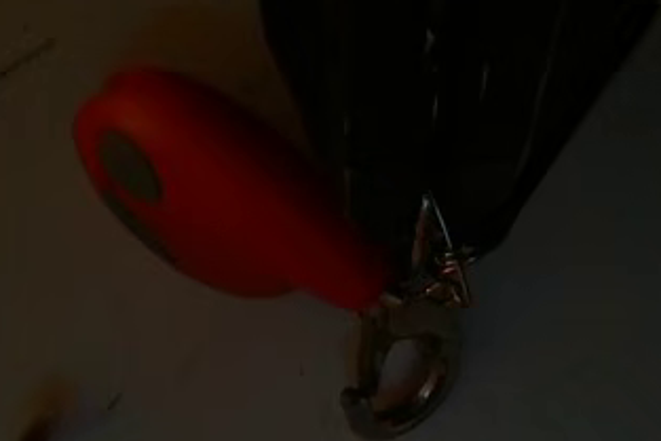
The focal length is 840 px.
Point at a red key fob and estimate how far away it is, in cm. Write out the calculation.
Location: (201, 180)
Opposite edges: (92, 100), (366, 305)
Apparent size = sqrt((366 - 92)^2 + (305 - 100)^2) = 342 px
Physical size ≈ 4.2 cm
Depth = focal length * physical size / apparent size = 840 * 4.2 / 342 = 10.3 cm
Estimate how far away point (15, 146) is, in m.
0.116
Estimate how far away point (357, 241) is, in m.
0.093
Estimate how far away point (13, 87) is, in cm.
11.5
